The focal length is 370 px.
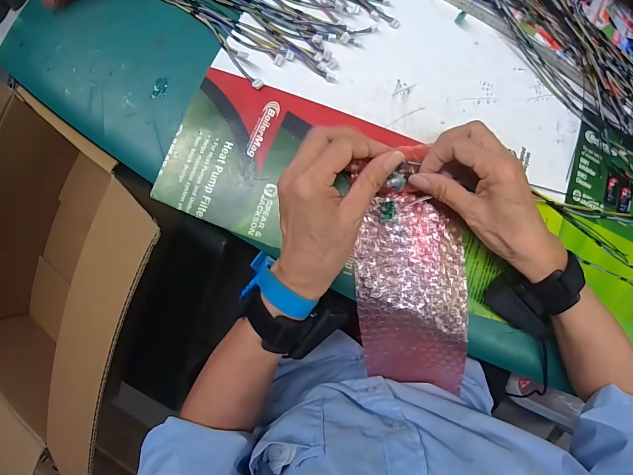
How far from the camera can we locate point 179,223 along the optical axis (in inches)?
23.81

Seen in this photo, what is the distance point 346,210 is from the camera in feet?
0.893

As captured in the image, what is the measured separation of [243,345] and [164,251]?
0.379 metres

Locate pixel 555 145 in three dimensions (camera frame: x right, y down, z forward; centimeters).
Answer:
(24.8, -10.0, 32.3)

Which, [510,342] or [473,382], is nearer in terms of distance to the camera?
[510,342]

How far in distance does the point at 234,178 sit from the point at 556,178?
322 millimetres

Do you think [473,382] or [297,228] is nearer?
[297,228]

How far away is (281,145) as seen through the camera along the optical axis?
33.3cm

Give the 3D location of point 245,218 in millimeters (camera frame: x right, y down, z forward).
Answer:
(-64, -17, 328)

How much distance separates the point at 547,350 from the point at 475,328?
8.1 centimetres

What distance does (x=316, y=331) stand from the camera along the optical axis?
327 millimetres

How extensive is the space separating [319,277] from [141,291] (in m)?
0.469

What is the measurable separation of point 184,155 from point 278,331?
0.180m

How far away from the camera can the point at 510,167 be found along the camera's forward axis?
24.0 cm

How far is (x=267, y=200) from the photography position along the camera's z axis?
0.330m

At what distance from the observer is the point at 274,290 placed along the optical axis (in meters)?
0.292

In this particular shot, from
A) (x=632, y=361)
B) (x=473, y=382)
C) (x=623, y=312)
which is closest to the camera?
(x=632, y=361)

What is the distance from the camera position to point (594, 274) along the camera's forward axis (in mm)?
317

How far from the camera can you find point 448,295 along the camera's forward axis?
1.024 ft

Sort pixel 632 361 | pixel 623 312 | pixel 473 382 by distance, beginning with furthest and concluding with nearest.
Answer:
pixel 473 382, pixel 623 312, pixel 632 361

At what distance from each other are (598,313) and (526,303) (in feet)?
0.227

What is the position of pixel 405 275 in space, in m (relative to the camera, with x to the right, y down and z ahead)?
(0.077, 0.033, 0.316)
